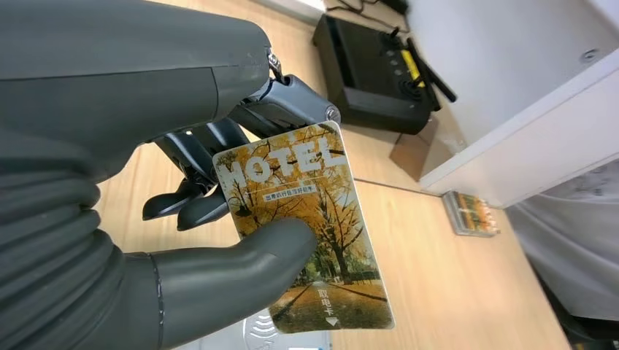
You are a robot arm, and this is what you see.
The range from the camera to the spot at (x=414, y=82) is 38cm.
